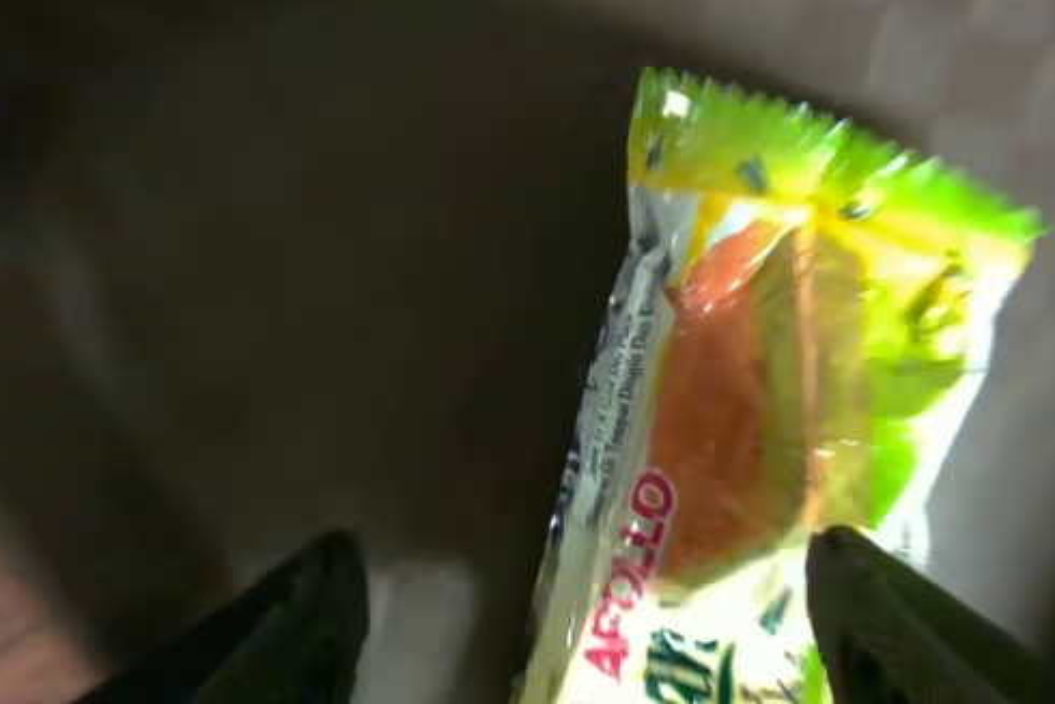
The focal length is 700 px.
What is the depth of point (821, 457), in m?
0.09
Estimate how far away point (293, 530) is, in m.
0.11
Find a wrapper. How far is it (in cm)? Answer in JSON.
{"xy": [769, 379], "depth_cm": 8.7}
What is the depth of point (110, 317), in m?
0.10
